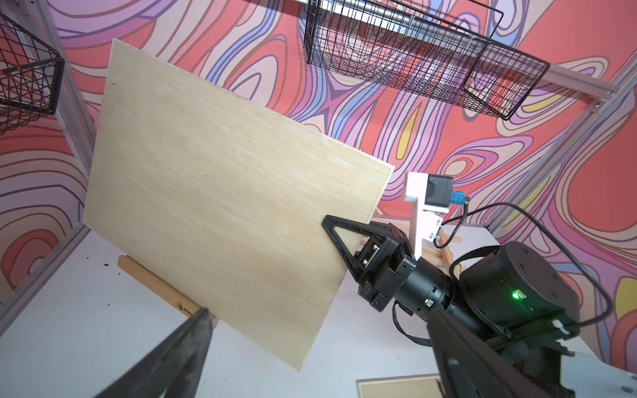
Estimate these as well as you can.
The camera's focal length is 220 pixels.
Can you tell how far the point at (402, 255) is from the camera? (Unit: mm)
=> Roughly 235 mm.
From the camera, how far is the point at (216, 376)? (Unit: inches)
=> About 13 in from the camera.
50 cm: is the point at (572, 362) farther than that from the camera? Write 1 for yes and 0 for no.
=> 0
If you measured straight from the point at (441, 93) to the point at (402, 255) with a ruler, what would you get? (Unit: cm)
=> Around 45 cm.
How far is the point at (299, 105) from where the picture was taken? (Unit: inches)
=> It's about 21 in away.
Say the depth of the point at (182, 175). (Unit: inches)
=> Around 12 in.
